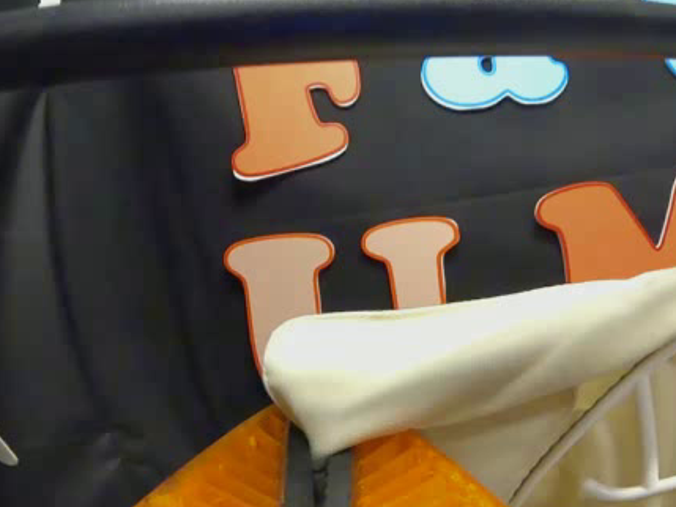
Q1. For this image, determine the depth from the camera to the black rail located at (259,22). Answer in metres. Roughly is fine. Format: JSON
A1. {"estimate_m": 0.08}

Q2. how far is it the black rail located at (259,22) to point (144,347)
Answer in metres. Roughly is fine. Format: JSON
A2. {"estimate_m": 0.68}

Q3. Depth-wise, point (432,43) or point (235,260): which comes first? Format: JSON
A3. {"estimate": "point (432,43)"}

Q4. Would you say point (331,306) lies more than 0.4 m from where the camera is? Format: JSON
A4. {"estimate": true}

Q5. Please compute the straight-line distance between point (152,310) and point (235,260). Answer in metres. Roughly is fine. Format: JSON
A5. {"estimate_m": 0.16}

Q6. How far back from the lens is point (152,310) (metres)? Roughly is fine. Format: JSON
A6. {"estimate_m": 0.68}

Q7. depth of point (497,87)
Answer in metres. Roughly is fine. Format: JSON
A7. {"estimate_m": 0.65}

